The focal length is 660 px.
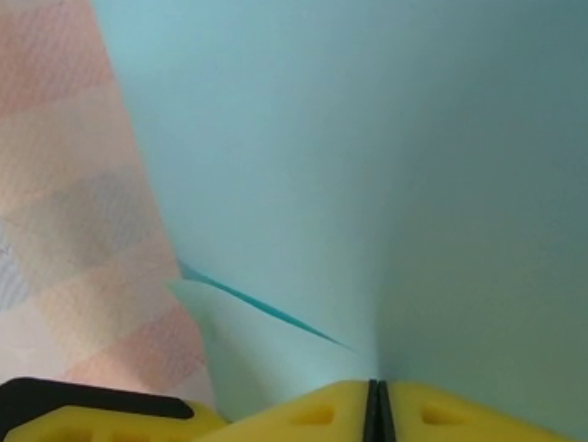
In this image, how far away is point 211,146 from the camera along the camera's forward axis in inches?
4.15

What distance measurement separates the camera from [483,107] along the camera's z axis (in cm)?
6.0

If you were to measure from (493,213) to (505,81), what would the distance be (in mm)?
15

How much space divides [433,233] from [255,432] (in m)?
0.030

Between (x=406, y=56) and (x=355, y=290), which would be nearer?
(x=406, y=56)

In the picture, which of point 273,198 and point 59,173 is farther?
point 59,173

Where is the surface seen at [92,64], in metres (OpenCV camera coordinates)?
(-0.038, -0.030, 0.127)

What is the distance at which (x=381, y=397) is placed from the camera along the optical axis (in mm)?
84

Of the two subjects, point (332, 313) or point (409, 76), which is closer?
point (409, 76)

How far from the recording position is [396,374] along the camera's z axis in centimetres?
9.3

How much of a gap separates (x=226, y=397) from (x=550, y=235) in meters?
0.105

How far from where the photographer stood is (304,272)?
0.100m

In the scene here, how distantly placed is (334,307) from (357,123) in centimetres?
3.3

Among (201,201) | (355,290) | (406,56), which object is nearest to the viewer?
(406,56)

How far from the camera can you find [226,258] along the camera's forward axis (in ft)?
0.390

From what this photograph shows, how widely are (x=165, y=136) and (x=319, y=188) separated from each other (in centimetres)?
4.1

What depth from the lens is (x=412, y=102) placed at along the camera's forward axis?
2.63 inches

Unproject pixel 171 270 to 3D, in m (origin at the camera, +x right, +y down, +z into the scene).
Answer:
(-0.025, 0.010, 0.142)

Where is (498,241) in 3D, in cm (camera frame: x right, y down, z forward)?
(2.1, 0.2, 6.6)

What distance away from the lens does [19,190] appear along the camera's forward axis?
0.213 meters

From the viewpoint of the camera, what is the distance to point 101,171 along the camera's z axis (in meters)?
0.149

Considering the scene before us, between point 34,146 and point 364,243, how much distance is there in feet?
0.406

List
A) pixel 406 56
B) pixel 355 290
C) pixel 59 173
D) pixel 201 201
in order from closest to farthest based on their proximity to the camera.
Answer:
pixel 406 56
pixel 355 290
pixel 201 201
pixel 59 173
